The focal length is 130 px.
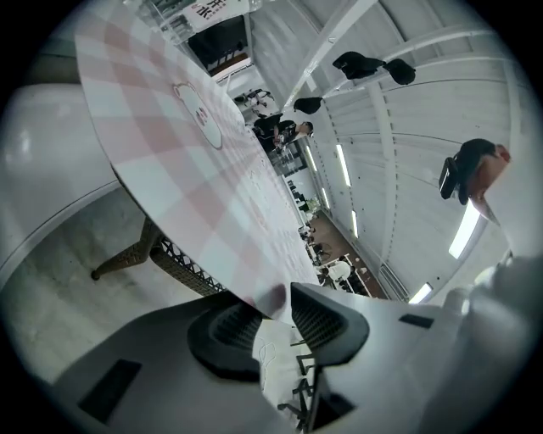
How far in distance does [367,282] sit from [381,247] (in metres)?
1.140

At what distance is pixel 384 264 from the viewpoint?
9.463ft

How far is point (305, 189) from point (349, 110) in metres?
2.733

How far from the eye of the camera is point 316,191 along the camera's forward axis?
434.9 cm

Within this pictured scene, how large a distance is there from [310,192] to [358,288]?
343.9 centimetres

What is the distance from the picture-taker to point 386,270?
2817 millimetres

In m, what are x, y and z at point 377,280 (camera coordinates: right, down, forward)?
(3.217, 1.893, 3.059)

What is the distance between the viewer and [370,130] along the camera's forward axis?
1.884 metres

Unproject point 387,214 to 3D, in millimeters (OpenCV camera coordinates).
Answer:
(2626, -85, 2349)

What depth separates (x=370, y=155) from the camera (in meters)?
2.249

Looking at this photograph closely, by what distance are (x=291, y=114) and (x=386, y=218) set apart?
4.175 m

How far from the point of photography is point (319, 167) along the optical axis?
4147mm

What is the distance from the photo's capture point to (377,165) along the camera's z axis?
2177mm

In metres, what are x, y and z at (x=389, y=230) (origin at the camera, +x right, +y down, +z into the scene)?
(2.811, 0.279, 2.453)

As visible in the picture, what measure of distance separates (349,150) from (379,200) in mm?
1486

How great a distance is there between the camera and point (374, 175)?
2393 mm

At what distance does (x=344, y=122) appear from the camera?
8.098 feet
